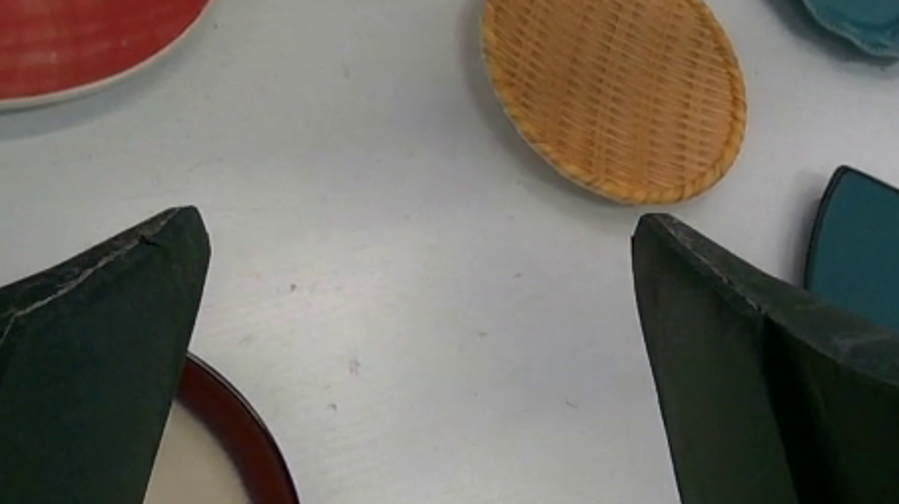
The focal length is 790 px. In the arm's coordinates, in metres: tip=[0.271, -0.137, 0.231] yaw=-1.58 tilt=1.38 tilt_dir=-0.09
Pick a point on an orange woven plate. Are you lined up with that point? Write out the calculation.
Orange woven plate: pixel (610, 64)
Spot straight below the gripper: (242, 390)
Error right in the picture ≈ 0.196 m
Error up in the picture ≈ 0.207 m
Picture right, in the arm's axes = (cos(yaw), sin(yaw)) = (cos(-1.58), sin(-1.58)) = (-0.009, -1.000)
Picture up, in the arm's axes = (-sin(yaw), cos(yaw)) = (1.000, -0.009)
Move = error right × picture right + error up × picture up = 0.196 × (-0.009, -1.000) + 0.207 × (1.000, -0.009) = (0.205, -0.198) m
Goal = tip + move = (0.271, -0.137) + (0.205, -0.198) = (0.476, -0.335) m
Length of the move = √(0.205² + (-0.198)²) = 0.285 m
Lined up (within 0.02 m)? 0.285 ≥ 0.02, so no
